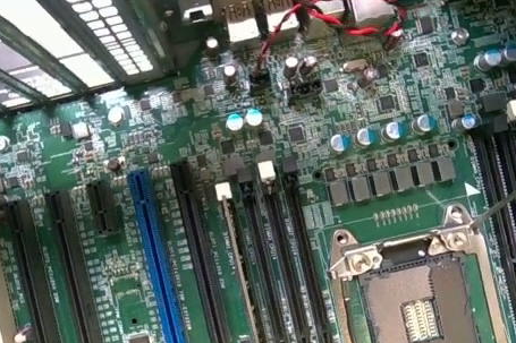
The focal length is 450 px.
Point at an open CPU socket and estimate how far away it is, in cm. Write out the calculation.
Pixel: (423, 317)
Edge pixels: (343, 342), (499, 308)
Size in the image = sqrt((499 - 343)**2 + (342 - 308)**2) = 160 px
Actual size ~ 7.7 cm
Distance = focal length * actual size / size in the image = 450 * 7.7 / 160 = 21.7 cm
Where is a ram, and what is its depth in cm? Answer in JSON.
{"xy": [238, 260], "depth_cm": 21.3}
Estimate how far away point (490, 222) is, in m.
0.215
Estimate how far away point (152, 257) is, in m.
0.207
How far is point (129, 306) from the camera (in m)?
0.218
